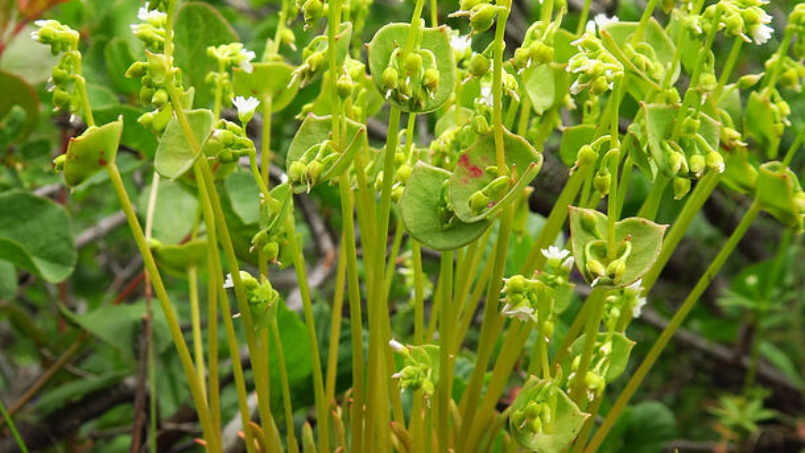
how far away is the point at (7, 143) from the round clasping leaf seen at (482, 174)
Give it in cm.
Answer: 15.9 cm
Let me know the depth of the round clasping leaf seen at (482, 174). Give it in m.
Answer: 0.188 m
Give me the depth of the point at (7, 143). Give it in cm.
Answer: 30.3 cm
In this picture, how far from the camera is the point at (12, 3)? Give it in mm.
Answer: 294 mm
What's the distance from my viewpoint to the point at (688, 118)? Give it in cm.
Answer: 19.5 cm
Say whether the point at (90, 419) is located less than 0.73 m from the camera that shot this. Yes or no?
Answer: Yes
